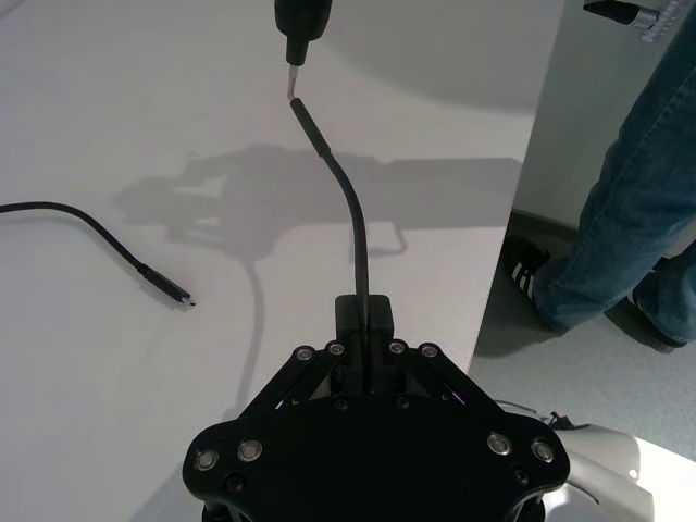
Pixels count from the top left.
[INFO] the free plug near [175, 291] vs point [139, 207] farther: point [139, 207]
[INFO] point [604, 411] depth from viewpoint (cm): 109.7
